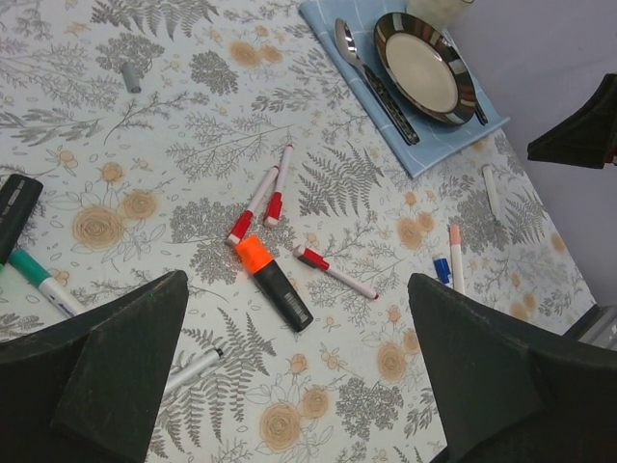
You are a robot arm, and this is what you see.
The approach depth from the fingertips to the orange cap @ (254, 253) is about 139 millimeters.
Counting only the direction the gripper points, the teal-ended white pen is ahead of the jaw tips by 83 millimeters.
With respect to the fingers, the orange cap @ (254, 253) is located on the left.
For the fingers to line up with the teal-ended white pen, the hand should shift 211 millimeters to the left.
